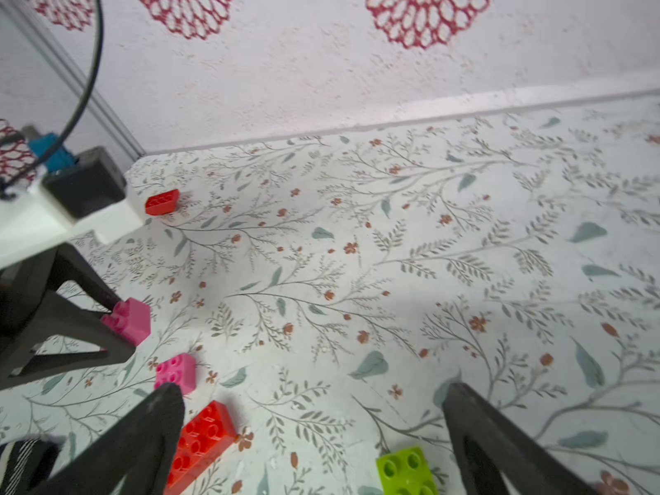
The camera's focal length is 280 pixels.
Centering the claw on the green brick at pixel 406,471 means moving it 5.9 centimeters right and 11.4 centimeters down.
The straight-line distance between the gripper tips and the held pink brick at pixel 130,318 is 19.1 centimeters.
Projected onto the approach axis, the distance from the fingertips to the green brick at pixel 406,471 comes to 3.5 centimeters.
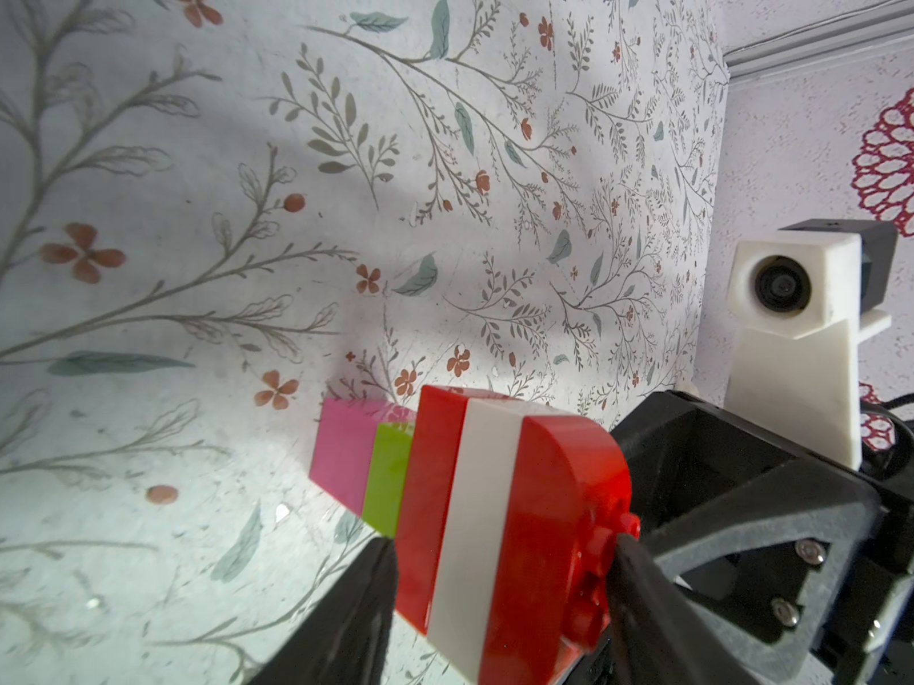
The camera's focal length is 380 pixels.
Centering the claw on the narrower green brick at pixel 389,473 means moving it 3.7 centimeters left and 0.0 centimeters up.
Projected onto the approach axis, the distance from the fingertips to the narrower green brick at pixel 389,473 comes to 2.6 centimeters.
